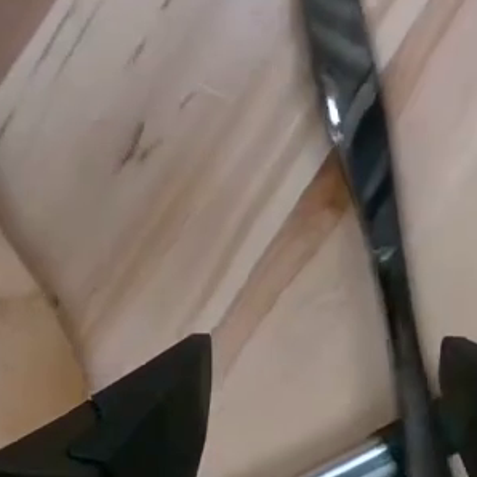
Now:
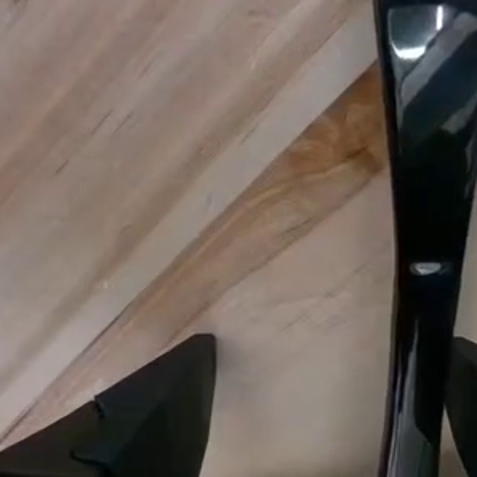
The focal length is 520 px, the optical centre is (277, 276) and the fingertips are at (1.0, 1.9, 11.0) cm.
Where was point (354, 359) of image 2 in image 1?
[358, 327]
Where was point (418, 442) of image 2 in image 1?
[413, 373]
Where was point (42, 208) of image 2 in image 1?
[159, 274]
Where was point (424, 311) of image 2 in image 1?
[392, 284]
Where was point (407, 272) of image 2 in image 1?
[377, 262]
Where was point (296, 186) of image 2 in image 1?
[302, 228]
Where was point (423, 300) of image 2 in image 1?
[389, 277]
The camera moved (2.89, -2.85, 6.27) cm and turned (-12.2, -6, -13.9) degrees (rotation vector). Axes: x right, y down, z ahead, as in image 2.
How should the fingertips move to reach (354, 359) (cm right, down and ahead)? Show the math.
Same point in image 1: (358, 327)
Lens distortion: small
With the camera's turn undone = (358, 327) rotated by (12.2, 6, 13.9) degrees = (413, 242)
Shift in y = 242 - 359 = -117 px
Pixels from centre = 242 - 276 = -34 px
Depth = (focal length · move down - pixels from centre · move ahead) / shift = (520 · (-2.85) - (-34) · 6.27) / (-117) = (-1482 - (-213.18)) / (-117) = -1268.82 / (-117) = 10.8 cm
Right of the camera = (x - centre x) · depth / focal length = (354 - 277) · 10.8 / 520 = 1.6 cm
Down from the camera = (y - centre y) · depth / focal length = (359 - 276) · 10.8 / 520 = 1.7 cm
From the fingertips = (right, down, depth) - fingertips = (1.6, 1.7, 10.8) - (1.0, 1.9, 11.0) = (0.6, -0.2, -0.2) cm
Would closing now pinch that exact spot? yes
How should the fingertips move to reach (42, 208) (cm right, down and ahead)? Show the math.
Same point in image 1: (159, 274)
Lens distortion: small
With the camera's turn undone = (159, 274) rotated by (12.2, 6, 13.9) degrees = (230, 141)
Shift in x = 230 - 42 = 188 px
Pixels from centre = 230 - 277 = -47 px
Depth = (focal length · move right - pixels from centre · move ahead) / shift = (520 · 2.89 - (-47) · 6.27) / 188 = (1502.8 - (-294.69)) / 188 = 1797.49 / 188 = 9.6 cm
Right of the camera = (x - centre x) · depth / focal length = (42 - 277) · 9.6 / 520 = -4.3 cm
Down from the camera = (y - centre y) · depth / focal length = (208 - 276) · 9.6 / 520 = -1.3 cm
From the fingertips = (right, down, depth) - fingertips = (-4.3, -1.3, 9.6) - (1.0, 1.9, 11.0) = (-5.3, -3.2, -1.4) cm
Would closing now pinch that exact spot? no
